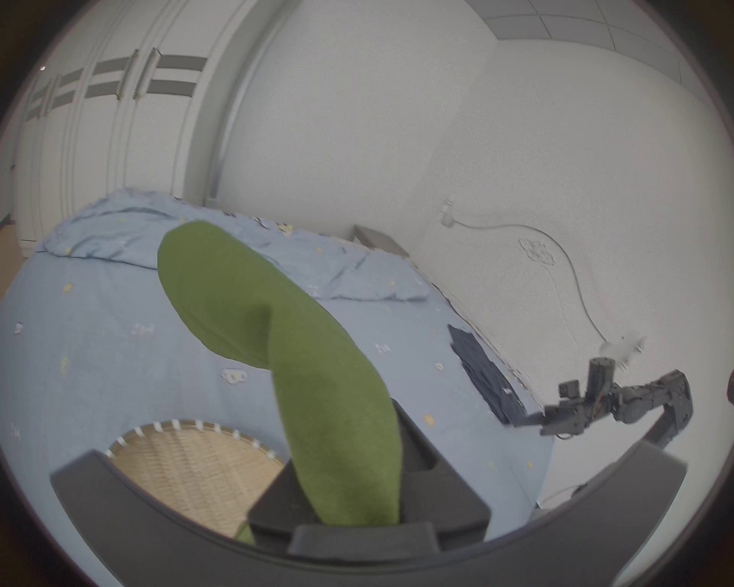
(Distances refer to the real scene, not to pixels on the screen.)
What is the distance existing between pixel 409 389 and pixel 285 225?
36.59 inches

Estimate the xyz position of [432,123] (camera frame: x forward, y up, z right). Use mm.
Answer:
(1322, 1464, 562)

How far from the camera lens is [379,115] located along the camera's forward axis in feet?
3.866

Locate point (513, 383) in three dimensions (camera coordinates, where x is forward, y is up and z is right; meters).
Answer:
(0.750, -0.421, 0.686)

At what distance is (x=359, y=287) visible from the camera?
2.479 ft

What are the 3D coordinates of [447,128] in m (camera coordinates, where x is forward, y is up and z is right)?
(1.378, 1.489, 0.726)

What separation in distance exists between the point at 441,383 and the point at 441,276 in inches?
34.73

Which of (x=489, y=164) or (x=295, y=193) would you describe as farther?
(x=295, y=193)

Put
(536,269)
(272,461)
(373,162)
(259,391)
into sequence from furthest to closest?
(373,162) > (536,269) > (259,391) > (272,461)

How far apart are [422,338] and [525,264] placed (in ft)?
2.340

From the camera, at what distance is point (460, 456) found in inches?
14.84

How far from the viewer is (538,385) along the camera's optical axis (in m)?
0.741

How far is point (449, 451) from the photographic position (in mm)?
379

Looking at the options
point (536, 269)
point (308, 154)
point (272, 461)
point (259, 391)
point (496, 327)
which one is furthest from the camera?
point (308, 154)

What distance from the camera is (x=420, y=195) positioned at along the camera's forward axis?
62.63 inches

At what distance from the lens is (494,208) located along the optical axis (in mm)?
1032

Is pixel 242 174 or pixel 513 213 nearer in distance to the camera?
pixel 513 213

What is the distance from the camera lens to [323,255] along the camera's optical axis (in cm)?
76.7

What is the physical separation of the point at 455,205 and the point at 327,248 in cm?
102.1

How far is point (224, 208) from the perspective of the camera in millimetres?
1186

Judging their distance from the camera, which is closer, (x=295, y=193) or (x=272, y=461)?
(x=272, y=461)

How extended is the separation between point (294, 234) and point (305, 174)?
2.575ft

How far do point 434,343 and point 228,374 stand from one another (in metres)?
0.684
